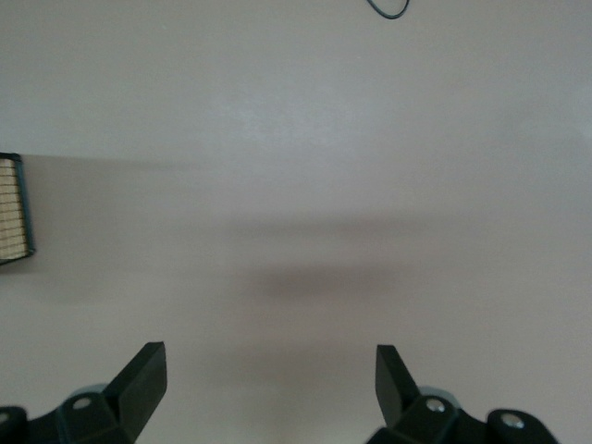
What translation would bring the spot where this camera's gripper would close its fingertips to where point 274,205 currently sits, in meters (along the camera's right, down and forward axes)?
(-0.026, -0.087, 0.384)

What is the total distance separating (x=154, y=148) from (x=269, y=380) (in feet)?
1.356

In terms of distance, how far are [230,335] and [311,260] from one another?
181 mm

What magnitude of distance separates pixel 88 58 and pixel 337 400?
0.659 metres

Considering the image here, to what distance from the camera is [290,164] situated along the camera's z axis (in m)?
0.538

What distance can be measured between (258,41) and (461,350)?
574 millimetres

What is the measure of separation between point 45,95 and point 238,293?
0.413 metres

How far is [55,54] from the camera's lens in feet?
1.696

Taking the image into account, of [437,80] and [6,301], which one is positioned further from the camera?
[6,301]

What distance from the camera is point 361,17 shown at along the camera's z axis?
506 millimetres

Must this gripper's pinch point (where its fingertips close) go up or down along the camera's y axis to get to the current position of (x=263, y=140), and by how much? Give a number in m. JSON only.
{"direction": "up", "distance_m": 0.184}

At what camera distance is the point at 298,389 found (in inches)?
23.37

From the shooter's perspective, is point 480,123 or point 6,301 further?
point 6,301

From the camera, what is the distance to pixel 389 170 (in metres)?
0.538

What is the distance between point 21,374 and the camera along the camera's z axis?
59.4cm

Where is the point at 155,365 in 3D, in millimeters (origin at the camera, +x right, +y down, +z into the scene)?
(-56, 56, 140)

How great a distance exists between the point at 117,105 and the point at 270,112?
22.7 centimetres

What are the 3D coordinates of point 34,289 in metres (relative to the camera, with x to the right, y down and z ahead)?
(-0.426, 0.106, 0.572)

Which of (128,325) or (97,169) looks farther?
(128,325)

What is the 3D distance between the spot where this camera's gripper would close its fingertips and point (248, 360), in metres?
0.459

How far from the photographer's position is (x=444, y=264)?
56.0cm

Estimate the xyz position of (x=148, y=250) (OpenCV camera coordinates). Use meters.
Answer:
(-0.235, 0.042, 0.560)

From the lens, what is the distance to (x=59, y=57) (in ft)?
1.698

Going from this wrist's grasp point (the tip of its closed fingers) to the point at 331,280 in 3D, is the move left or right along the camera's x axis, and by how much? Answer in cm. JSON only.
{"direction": "right", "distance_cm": 6.3}

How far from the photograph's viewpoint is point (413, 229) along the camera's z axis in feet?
1.810
